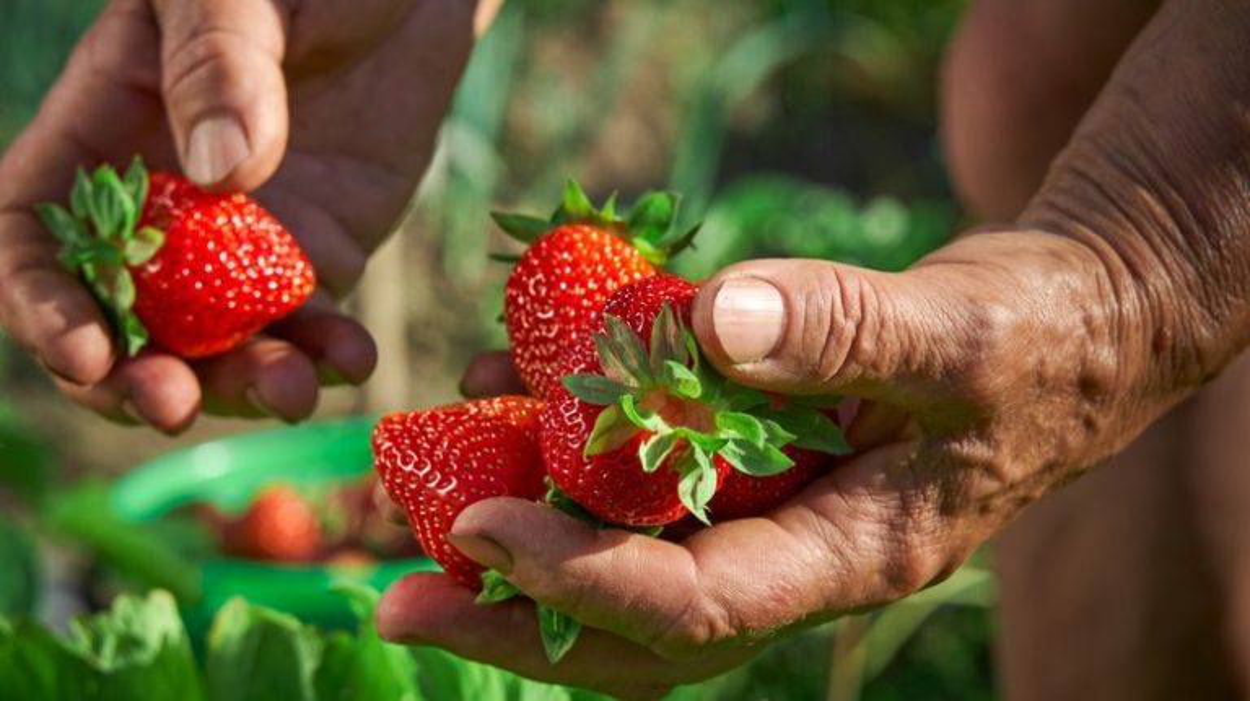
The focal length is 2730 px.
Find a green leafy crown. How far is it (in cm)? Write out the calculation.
Position in the image: (705, 391)
Edges: (572, 374), (845, 452)
Apparent span = sqrt((845 - 572)^2 + (452 - 374)^2) = 284 px
True span: about 5.0 cm
Distance = focal length * true span / apparent span = 2730 * 5.0 / 284 = 48.1 cm
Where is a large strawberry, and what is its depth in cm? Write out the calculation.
Position in the image: (661, 415)
Edges: (554, 389), (840, 451)
Apparent span = sqrt((840 - 554)^2 + (451 - 389)^2) = 293 px
True span: about 5.1 cm
Distance = focal length * true span / apparent span = 2730 * 5.1 / 293 = 47.5 cm
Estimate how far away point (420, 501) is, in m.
0.519
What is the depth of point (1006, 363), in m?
0.510
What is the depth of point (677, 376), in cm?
46.8
